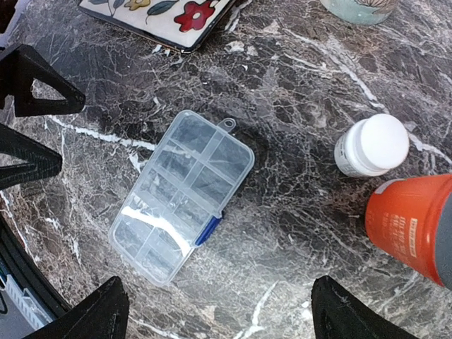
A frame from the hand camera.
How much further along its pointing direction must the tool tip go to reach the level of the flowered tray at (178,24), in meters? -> 0.162 m more.
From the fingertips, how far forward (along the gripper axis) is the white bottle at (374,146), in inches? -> 1.4 in forward.
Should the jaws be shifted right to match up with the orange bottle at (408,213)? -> Yes
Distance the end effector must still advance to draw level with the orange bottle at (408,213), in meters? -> That'd be 0.010 m.
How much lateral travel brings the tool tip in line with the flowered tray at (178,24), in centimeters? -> From here, 3.7 cm left.
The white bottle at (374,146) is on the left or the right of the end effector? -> Right!
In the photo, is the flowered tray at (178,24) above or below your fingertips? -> The flowered tray at (178,24) appears above the fingertips in the photo.
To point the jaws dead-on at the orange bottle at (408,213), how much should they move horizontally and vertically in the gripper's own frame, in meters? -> It's 0.089 m right and 0.030 m up in the gripper's frame.
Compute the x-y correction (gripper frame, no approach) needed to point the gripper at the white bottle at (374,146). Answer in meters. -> The in-plane displacement from the gripper axis to the white bottle at (374,146) amounts to 0.076 m right and 0.054 m up.
